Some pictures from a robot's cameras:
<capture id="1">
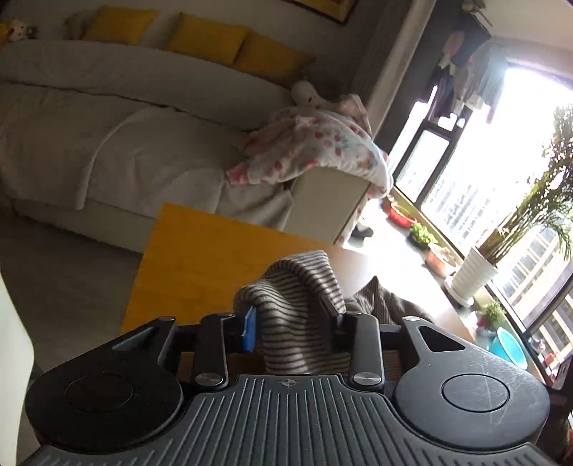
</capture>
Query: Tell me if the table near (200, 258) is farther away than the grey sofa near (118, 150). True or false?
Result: false
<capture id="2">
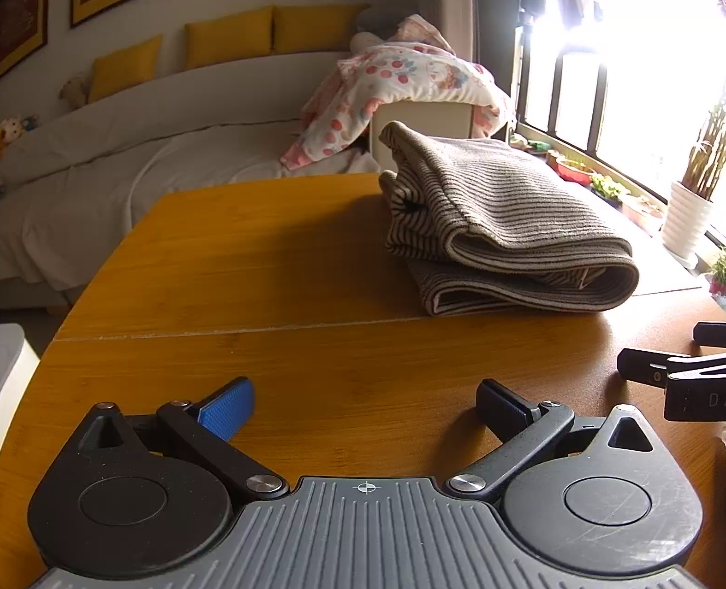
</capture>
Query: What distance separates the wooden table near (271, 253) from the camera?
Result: 25.9 cm
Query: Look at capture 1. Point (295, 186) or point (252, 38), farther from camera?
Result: point (252, 38)
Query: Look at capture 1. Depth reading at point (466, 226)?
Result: 229.2 cm
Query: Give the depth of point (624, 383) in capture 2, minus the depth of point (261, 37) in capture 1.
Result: -97.9 cm
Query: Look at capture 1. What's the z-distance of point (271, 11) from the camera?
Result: 108.0 cm
